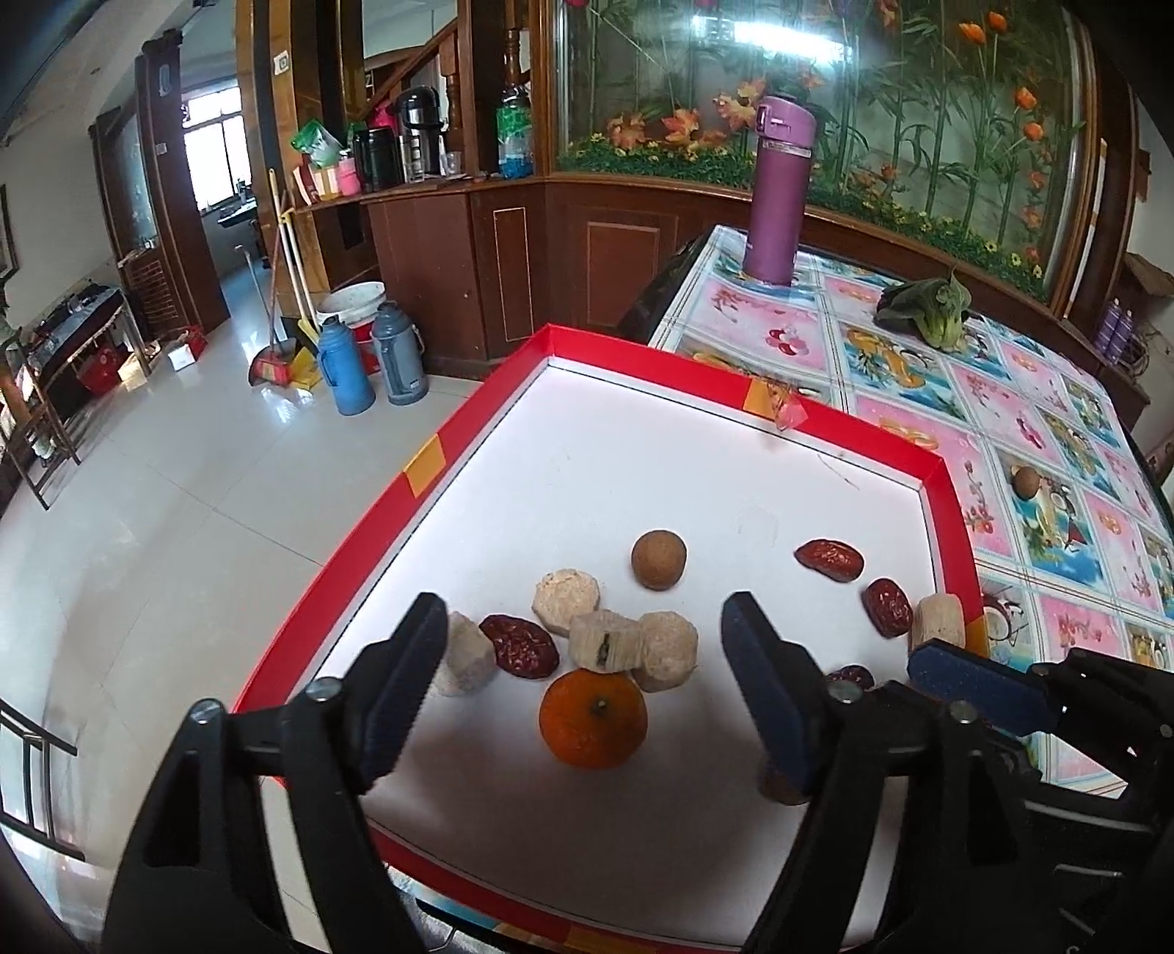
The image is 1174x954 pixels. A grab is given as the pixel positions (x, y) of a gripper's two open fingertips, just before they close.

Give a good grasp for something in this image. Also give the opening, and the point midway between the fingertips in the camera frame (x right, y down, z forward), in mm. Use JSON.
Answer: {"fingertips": [[820, 617], [847, 530]], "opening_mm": 56, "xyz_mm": [115, 39, 179]}

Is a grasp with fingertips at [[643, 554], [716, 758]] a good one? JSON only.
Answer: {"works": false, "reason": "blocked"}

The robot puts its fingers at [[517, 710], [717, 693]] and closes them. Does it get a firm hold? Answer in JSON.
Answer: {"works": true}

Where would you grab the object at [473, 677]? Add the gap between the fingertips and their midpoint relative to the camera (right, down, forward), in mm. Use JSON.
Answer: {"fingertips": [[545, 568], [559, 793]], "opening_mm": 84, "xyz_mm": [-10, 63, 142]}

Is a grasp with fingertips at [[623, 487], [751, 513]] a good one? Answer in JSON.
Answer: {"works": false, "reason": "misses"}

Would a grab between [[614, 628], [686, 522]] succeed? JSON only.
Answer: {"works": false, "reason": "blocked"}

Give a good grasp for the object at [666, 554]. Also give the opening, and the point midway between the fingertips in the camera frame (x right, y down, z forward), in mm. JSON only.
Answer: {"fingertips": [[578, 561], [727, 579]], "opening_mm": 61, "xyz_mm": [28, 34, 174]}

